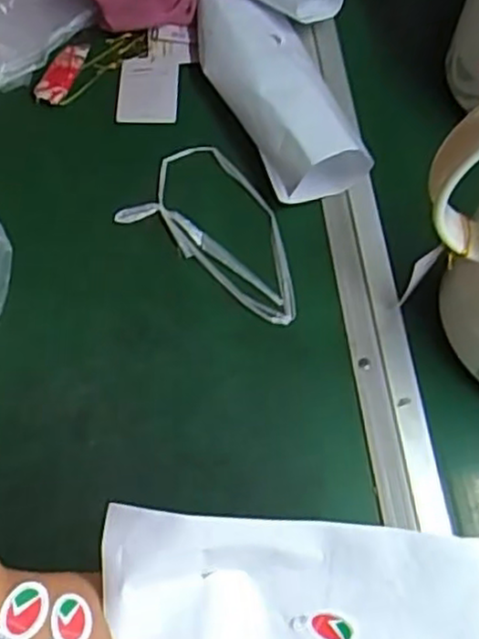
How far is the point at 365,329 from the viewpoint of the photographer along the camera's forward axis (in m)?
0.501

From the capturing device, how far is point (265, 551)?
0.330 m

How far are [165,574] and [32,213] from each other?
31.9cm

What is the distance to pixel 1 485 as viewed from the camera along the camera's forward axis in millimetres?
453

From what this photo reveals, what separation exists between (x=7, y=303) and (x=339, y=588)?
0.310 m

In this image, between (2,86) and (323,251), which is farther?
(2,86)

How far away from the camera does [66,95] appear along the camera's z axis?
1.987ft

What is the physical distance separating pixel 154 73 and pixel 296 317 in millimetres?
264

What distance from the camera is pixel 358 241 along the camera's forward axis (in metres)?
0.537

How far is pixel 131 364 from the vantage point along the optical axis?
497 millimetres

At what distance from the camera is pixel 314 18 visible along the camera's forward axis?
608 millimetres

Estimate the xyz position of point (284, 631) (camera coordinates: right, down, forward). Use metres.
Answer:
(0.022, 0.154, 0.350)

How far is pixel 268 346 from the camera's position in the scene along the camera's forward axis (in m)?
0.497

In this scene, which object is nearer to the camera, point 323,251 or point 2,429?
point 2,429

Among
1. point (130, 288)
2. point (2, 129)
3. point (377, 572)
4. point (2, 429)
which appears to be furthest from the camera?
point (2, 129)

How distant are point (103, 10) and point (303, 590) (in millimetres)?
500

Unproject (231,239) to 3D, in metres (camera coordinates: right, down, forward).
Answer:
(-0.006, -0.060, 0.536)

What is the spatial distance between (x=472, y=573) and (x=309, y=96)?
0.370 meters

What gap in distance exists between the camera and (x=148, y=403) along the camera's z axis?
482 millimetres

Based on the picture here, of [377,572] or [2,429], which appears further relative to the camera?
[2,429]

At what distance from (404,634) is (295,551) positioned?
6.9cm

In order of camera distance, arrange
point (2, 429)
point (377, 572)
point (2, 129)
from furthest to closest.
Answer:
point (2, 129) → point (2, 429) → point (377, 572)

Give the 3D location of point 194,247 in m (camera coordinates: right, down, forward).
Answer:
(-0.034, -0.054, 0.538)
